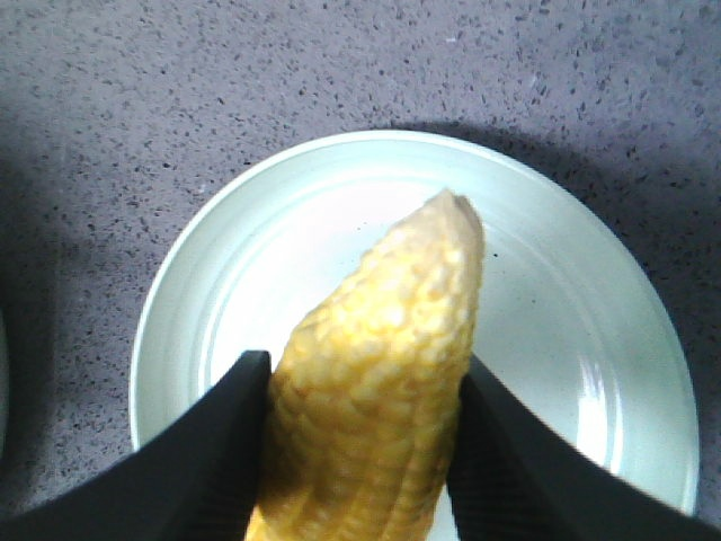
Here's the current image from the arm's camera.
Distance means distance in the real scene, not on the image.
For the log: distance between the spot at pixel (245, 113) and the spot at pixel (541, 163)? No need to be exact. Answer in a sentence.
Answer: The distance is about 12 cm.
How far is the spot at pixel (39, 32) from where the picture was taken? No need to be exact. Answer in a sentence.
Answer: The depth is 28 cm.
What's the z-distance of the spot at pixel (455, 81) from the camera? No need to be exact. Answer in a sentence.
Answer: That's 21 cm.
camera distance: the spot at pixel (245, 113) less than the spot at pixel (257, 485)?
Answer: No
